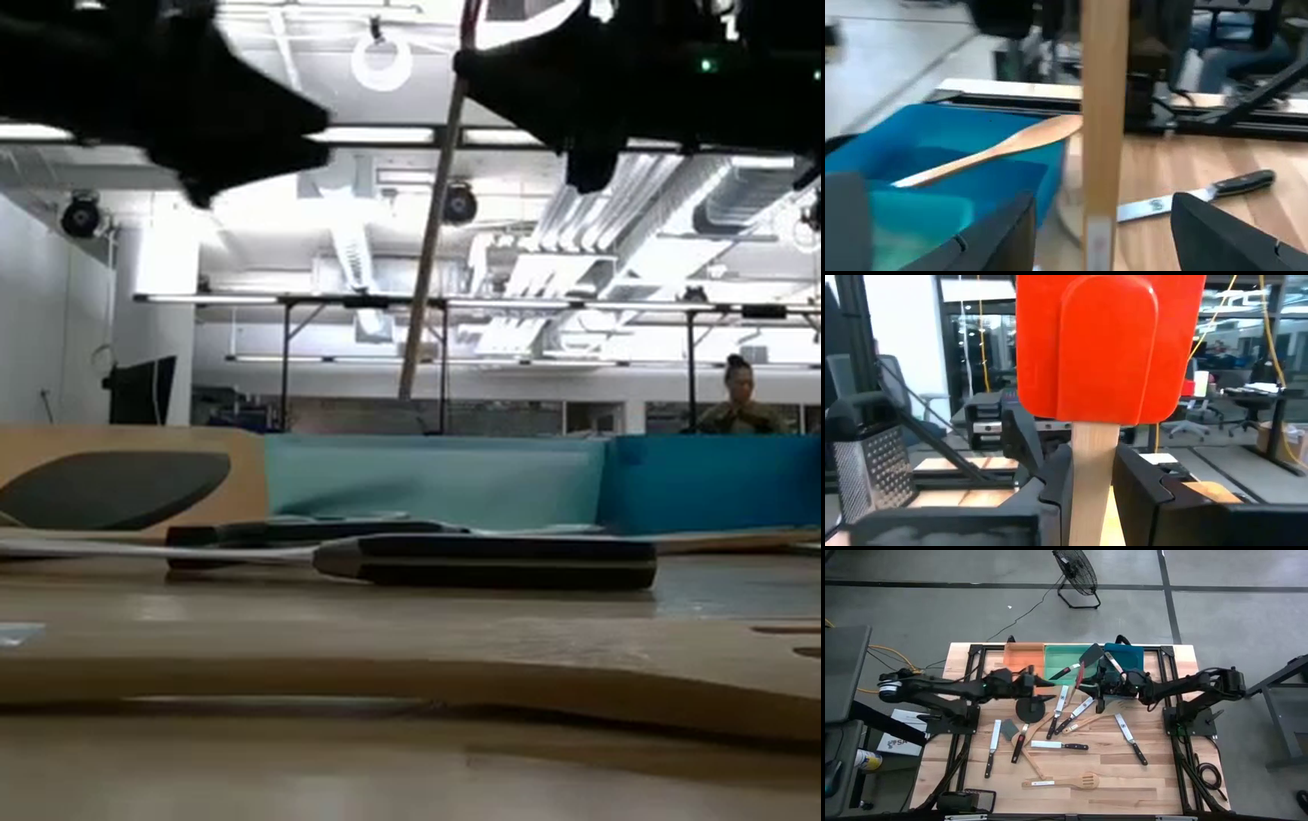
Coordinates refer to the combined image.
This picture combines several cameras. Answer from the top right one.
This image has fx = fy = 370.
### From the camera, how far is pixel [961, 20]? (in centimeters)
436.7 centimeters

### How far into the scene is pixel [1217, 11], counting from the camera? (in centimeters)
22.2 centimeters

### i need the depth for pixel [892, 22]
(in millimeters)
4743 millimeters

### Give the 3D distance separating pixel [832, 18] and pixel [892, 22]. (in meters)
0.814 meters

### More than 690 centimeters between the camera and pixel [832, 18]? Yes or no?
no

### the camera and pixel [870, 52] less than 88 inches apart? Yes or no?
no

